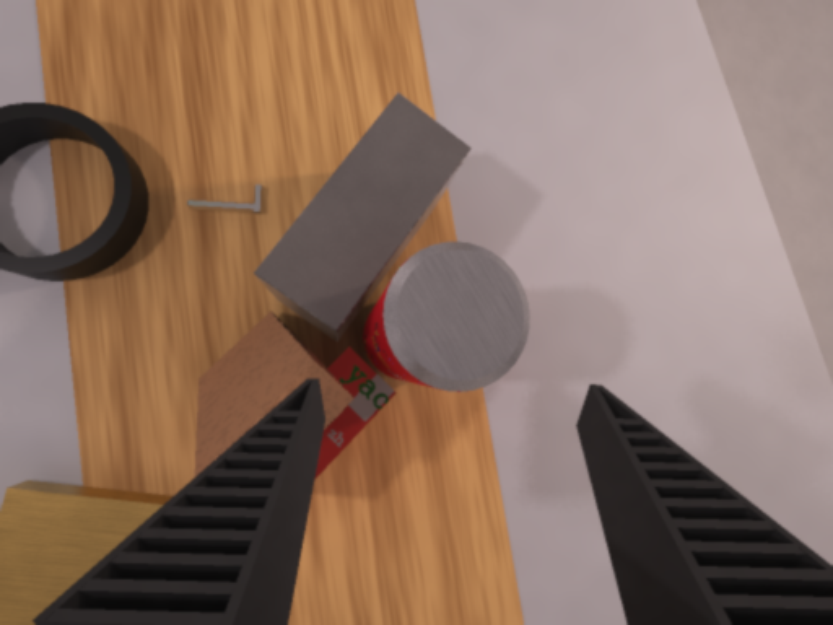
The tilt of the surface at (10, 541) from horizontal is 0 degrees.
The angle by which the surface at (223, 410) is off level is 69 degrees.
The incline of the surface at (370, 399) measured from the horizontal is 0 degrees.
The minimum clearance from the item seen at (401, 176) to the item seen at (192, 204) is 0.039 m.
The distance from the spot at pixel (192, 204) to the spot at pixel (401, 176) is 0.139 m.
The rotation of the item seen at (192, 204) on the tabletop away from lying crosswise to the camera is 0 degrees.
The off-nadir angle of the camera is 12 degrees.
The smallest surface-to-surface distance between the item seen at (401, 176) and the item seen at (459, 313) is 0.006 m.
